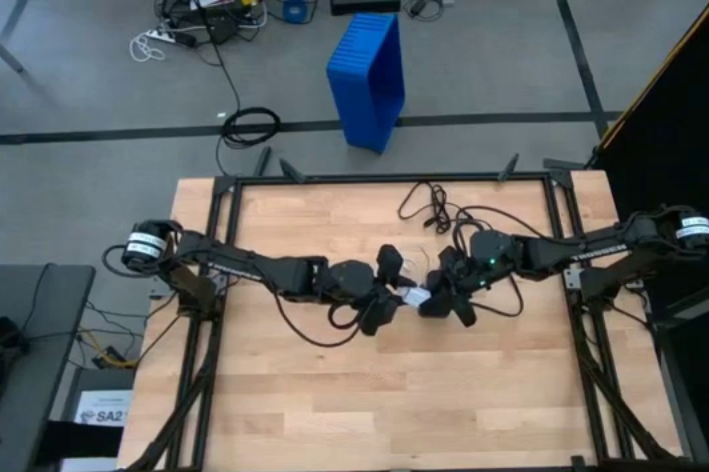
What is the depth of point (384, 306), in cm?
76.5
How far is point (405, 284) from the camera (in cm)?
85.4
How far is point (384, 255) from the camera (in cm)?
80.9
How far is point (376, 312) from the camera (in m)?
0.780
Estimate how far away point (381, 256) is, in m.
0.818
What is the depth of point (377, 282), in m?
0.824
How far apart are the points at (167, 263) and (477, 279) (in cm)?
54.9
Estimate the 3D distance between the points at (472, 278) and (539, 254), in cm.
13.3
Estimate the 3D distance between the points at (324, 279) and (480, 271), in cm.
30.1
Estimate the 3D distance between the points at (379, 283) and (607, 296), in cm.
48.8
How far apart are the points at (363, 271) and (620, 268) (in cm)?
51.8
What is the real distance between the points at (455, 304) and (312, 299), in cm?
25.9
